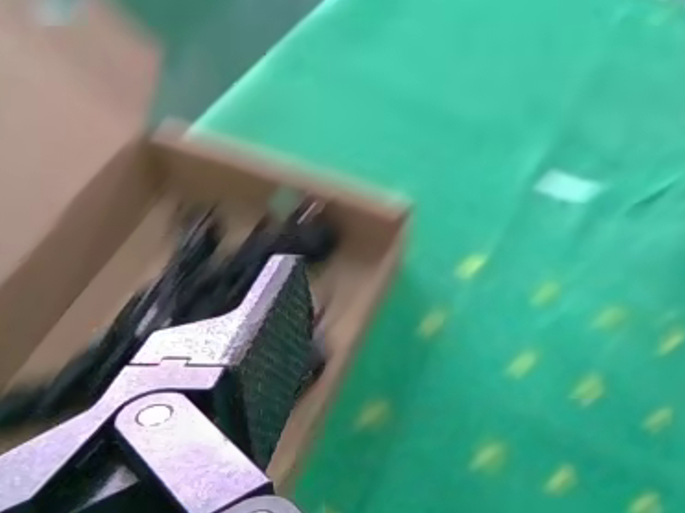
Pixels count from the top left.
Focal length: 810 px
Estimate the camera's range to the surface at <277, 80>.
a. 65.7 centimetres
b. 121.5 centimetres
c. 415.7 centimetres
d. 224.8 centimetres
a
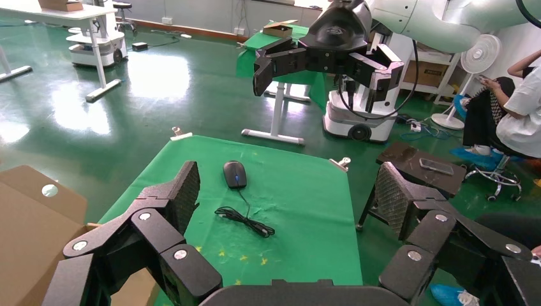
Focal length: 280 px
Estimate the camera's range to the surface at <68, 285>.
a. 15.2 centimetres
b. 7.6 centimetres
b
